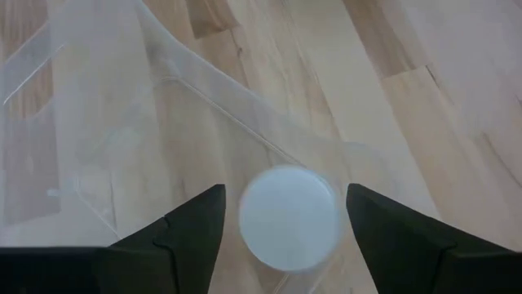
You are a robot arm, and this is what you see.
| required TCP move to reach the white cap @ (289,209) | Right by 2 mm, down by 11 mm, forward by 5 mm. |
